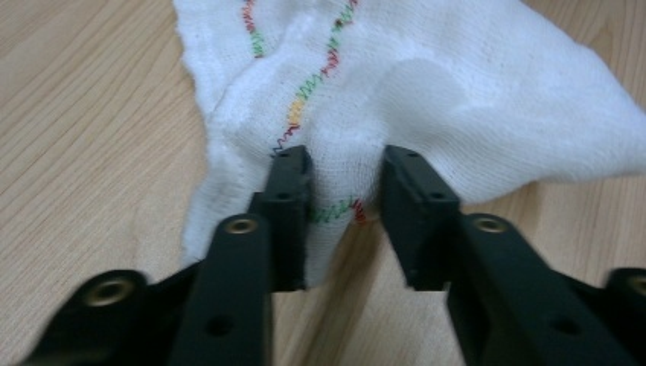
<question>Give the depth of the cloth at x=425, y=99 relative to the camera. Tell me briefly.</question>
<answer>It's about 0.096 m away.</answer>
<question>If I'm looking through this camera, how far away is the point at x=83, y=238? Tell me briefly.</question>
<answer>It's 0.112 m away.</answer>
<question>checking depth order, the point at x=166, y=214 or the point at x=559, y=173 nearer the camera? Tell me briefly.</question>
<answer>The point at x=559, y=173 is nearer.</answer>
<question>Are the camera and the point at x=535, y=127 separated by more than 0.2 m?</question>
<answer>No.</answer>
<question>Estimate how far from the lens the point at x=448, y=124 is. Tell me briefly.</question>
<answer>It's roughly 0.095 m from the lens.</answer>
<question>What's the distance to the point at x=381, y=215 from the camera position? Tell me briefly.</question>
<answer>That's 0.098 m.</answer>
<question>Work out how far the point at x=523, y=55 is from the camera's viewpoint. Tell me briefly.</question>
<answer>It's 0.100 m away.</answer>
